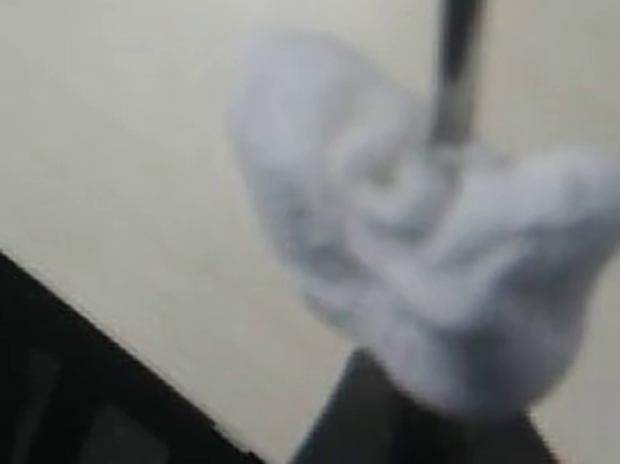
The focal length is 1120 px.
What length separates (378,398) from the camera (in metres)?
0.104

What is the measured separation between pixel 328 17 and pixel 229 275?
0.059 metres

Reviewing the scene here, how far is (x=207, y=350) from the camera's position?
0.248 meters

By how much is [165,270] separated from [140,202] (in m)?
0.016

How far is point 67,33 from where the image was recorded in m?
0.264

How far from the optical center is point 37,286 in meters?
0.275

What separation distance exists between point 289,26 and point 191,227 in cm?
4.9

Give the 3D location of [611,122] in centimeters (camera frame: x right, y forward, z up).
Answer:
(5.3, 19.5, 1.9)

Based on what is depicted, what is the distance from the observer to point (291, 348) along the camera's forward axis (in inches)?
9.27

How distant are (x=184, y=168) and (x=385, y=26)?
2.26 inches

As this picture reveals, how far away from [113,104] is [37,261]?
4.3 centimetres

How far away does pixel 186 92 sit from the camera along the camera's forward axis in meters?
0.246

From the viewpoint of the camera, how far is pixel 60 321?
10.80 inches

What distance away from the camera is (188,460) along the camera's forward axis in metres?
0.266

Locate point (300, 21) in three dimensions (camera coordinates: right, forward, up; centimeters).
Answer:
(-0.2, 22.9, 4.3)

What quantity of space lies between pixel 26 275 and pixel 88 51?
5.5cm

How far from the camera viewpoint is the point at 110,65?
0.257 metres

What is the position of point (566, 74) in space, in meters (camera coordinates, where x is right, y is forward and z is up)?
(0.046, 0.199, 0.028)
